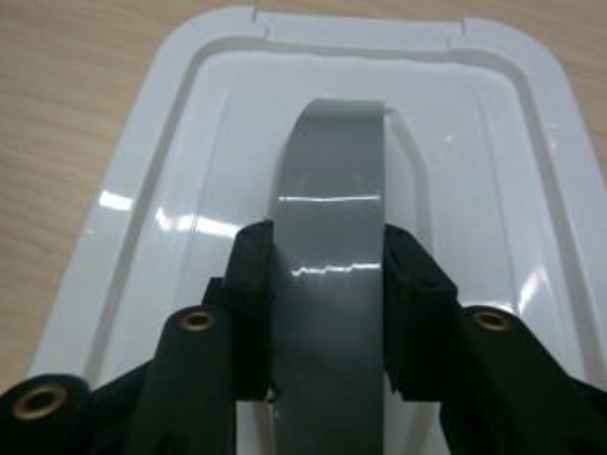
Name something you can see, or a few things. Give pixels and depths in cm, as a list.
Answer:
- white lid (196,171): 17.6 cm

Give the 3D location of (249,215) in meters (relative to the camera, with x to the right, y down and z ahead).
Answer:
(-0.022, -0.005, 0.167)

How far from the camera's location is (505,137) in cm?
18.8

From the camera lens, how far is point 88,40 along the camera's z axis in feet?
0.698

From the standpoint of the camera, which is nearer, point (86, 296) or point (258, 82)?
point (86, 296)

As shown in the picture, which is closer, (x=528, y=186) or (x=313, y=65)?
(x=528, y=186)

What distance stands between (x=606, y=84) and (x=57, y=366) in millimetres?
269

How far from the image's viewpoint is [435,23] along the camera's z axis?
0.692ft

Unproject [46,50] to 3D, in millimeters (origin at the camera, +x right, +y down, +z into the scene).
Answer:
(-135, -93, 208)

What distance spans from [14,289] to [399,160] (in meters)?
0.164

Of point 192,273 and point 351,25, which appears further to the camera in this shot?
point 351,25

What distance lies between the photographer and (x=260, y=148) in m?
0.183

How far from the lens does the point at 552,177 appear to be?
0.174 m

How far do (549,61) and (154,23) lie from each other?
0.203 metres

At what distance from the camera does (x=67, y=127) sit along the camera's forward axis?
18.6 cm

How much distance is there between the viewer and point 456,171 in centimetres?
18.1

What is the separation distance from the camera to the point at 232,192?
172mm

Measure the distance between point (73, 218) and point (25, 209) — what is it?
0.022 m
